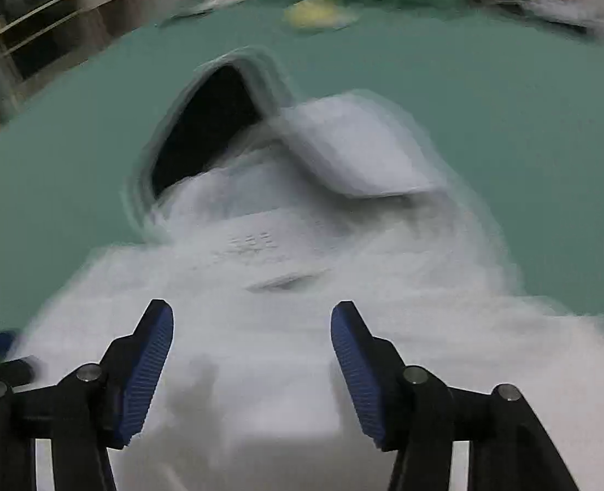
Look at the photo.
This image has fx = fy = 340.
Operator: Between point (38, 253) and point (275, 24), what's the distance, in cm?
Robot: approx. 64.0 centimeters
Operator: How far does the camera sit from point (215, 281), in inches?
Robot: approx. 8.4 inches
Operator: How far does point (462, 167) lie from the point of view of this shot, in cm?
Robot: approx. 28.0 centimeters
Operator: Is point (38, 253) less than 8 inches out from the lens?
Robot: no
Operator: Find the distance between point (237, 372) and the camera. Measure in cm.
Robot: approx. 17.7 centimeters
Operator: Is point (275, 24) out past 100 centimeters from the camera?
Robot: no
